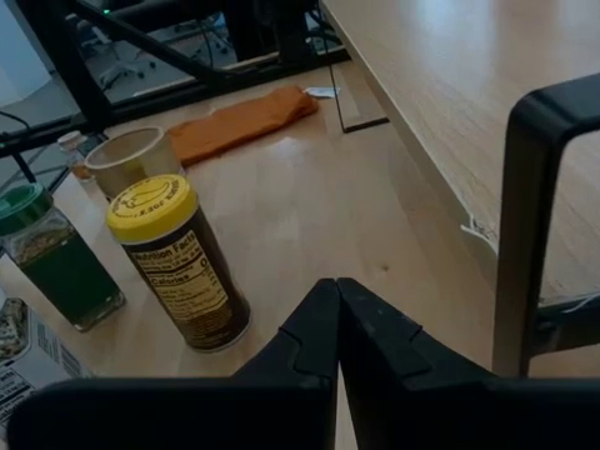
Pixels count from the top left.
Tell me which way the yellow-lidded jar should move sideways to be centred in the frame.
Right.

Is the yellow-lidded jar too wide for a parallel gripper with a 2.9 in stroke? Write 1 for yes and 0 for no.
0

